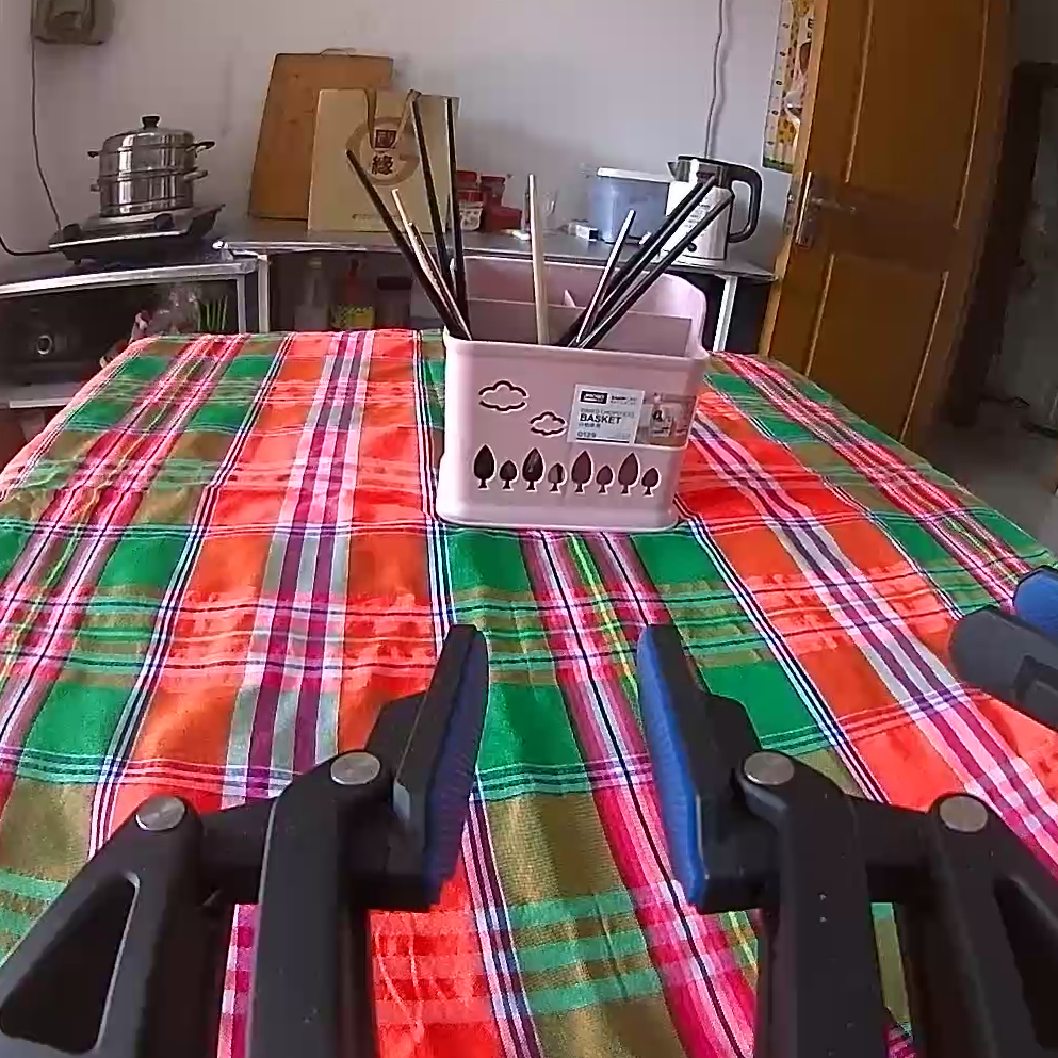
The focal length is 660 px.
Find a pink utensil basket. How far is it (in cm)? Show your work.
Position in the image: (554, 437)
Edge pixels: (445, 388), (693, 410)
Apparent size = √((693 - 445)² + (410 - 388)²) = 249 px
True size ≈ 13.9 cm
Distance = focal length · true size / apparent size = 660 · 13.9 / 249 = 36.8 cm
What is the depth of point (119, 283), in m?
1.03
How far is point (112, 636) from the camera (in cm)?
24.4
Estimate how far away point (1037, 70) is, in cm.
218.1
